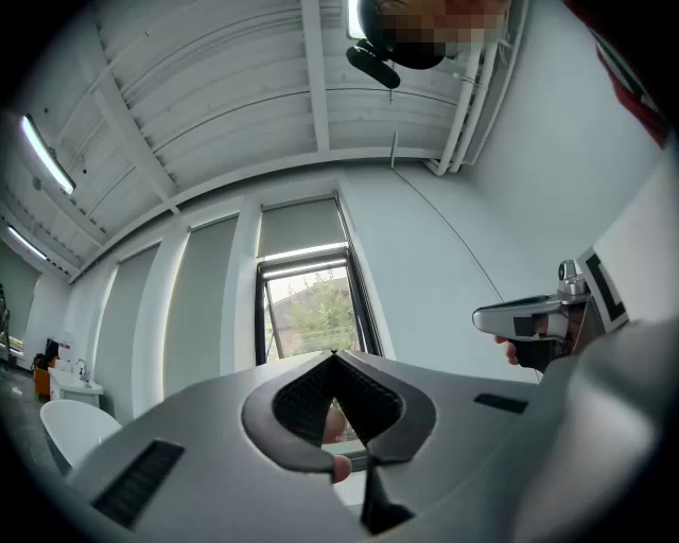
how far between point (460,275) and the grey screen at (301,225)
1194mm.
how far is it point (348,132) to point (300,159)
490mm.
what's the real distance point (397,189) to point (192,275)
1872mm.
How far is the grey screen at (301,225) from where the picture was taken?
1271mm.
Could you estimate how far point (300,159) is from the camera?
1181mm.
Can you see whether point (460,275) or point (397,189) is farther from the camera?
Point (397,189).
From this vantage point, how far off is point (192,275)?
1086mm.
Estimate the distance that separates point (300,254) and point (402,249).
713mm.
